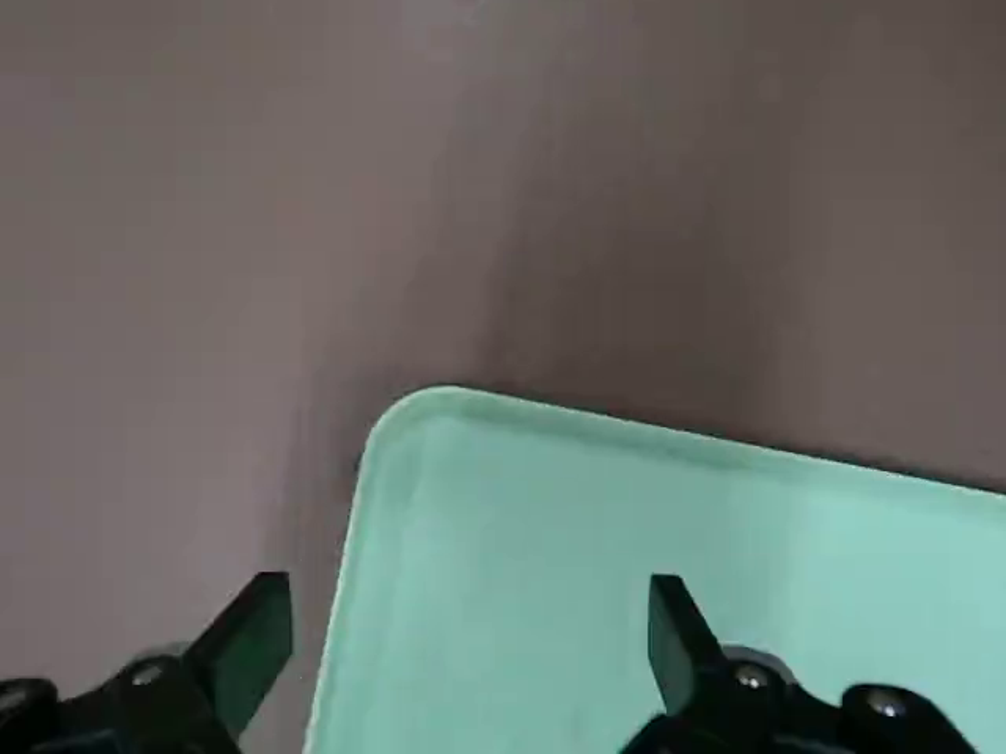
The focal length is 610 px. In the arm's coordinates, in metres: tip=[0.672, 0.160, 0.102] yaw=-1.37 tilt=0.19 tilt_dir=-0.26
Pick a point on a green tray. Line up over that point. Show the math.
Green tray: at (514, 522)
Going straight down, the gripper lands at: (469, 519)
Gap right in the image ≈ 0.019 m
Gap up in the image ≈ -0.002 m
Image right, in the arm's axes = (cos(yaw), sin(yaw)) = (cos(-1.37), sin(-1.37)) = (0.199, -0.980)
Image up, in the arm's axes = (-sin(yaw), cos(yaw)) = (0.980, 0.199)
Move = gap right * image right + gap up * image up = 0.019 * (0.199, -0.980) + (-0.002) * (0.980, 0.199) = (0.002, -0.019) m
Target = tip + move = (0.672, 0.160) + (0.002, -0.019) = (0.674, 0.141) m
Length of the move = sqrt(0.002^2 + (-0.019)^2) = 0.019 m
Lined up before moving (within 0.02 m)? 0.019 < 0.02, so yes
